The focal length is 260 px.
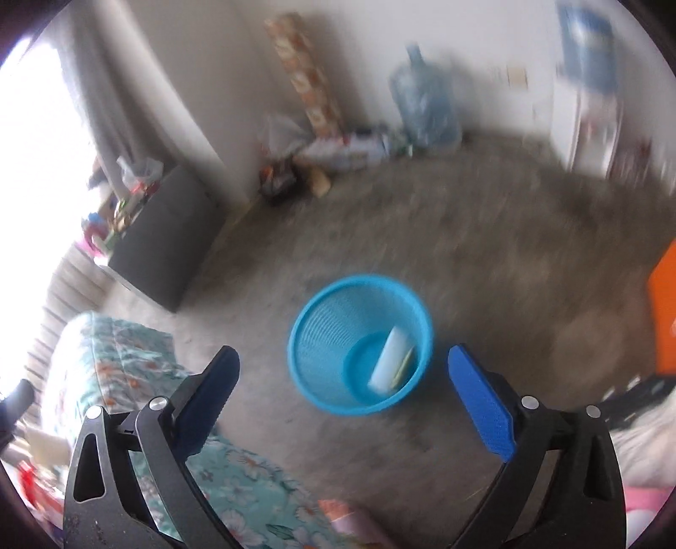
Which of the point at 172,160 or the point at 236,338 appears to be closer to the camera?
the point at 236,338

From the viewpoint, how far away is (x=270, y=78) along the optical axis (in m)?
1.054

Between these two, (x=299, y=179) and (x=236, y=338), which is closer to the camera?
(x=236, y=338)

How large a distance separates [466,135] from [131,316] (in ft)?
6.650

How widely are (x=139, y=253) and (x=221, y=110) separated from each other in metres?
0.714

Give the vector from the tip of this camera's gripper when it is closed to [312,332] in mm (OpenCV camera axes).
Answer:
(-66, 75, 373)

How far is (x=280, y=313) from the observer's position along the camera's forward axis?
77.1 centimetres

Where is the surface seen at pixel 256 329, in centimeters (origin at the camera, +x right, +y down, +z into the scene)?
(-27.7, 16.4, 76.6)

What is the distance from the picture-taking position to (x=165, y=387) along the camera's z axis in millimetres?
291

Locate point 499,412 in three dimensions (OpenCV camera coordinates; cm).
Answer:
(5.0, 4.4, 6.5)

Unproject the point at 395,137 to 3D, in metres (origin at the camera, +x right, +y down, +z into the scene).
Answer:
(0.215, -0.601, 0.996)

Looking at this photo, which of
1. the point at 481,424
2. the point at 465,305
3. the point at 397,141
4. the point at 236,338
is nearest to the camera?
the point at 481,424

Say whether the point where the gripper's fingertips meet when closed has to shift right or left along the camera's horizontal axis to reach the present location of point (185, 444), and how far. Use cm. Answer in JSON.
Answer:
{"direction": "left", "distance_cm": 5.3}

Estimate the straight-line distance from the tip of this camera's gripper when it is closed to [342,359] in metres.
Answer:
0.494

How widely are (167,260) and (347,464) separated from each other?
1.007 meters

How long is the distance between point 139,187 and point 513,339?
1.467m

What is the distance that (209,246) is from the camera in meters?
1.121

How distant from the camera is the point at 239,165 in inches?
42.20

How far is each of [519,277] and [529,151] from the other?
2.236 ft

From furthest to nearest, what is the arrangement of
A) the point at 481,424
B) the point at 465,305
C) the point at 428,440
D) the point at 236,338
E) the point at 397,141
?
the point at 397,141 > the point at 236,338 > the point at 465,305 > the point at 428,440 > the point at 481,424

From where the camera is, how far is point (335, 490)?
443 mm

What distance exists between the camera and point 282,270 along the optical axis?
2.846 ft

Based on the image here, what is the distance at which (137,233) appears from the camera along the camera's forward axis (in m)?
0.769

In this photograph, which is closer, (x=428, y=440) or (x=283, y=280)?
(x=428, y=440)

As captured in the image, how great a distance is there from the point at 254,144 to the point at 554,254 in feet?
4.320

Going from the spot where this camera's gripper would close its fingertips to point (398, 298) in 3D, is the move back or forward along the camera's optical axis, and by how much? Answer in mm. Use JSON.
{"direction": "forward", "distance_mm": 325}

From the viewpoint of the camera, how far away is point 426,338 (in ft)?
1.239
